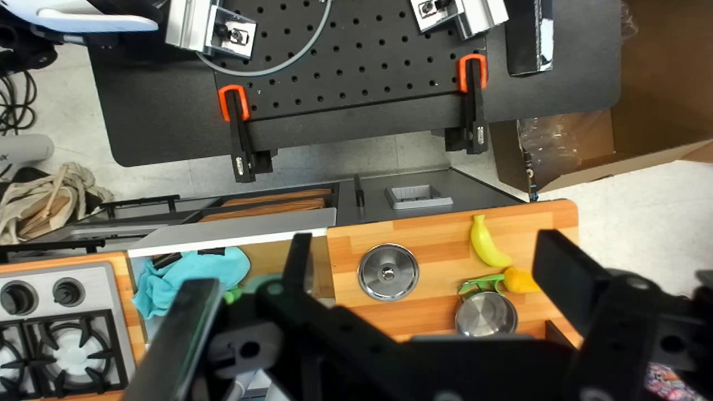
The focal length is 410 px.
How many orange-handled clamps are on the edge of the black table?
There are two orange-handled clamps on the table's edge.
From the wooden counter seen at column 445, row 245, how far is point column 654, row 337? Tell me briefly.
Roughly 20.8 inches in a straight line.
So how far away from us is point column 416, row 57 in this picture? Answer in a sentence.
I'd estimate 17.4 inches.
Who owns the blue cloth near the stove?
I can't tell from the photo who owns the blue cloth.
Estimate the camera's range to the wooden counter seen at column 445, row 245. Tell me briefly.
Roughly 24.1 inches from the viewpoint.
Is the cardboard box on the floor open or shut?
The cardboard box is open.
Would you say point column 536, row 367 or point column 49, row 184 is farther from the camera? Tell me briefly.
Farther: point column 49, row 184
